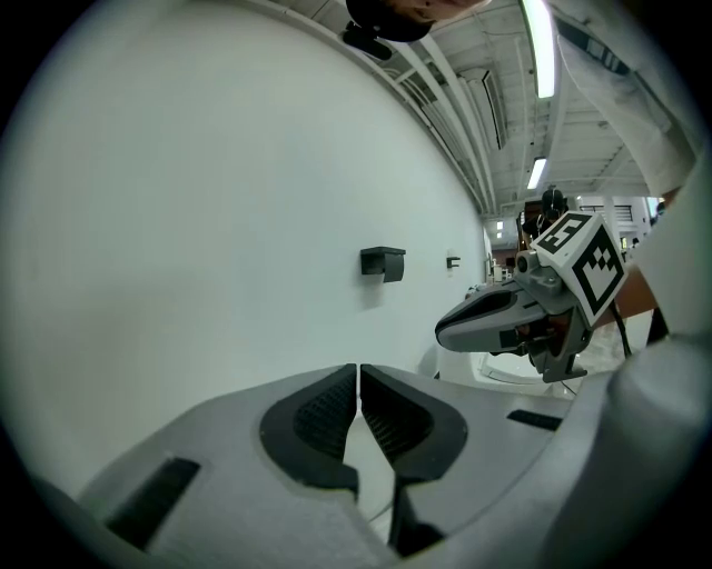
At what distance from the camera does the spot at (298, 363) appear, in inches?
Maybe 19 inches.
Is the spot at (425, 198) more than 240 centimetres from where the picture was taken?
no
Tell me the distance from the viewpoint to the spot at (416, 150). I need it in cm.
It's roughly 109 centimetres from the lens.
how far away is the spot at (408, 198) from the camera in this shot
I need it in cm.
94 centimetres.
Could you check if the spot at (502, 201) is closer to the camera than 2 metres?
no
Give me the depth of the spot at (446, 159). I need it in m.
Depth: 1.75 metres.
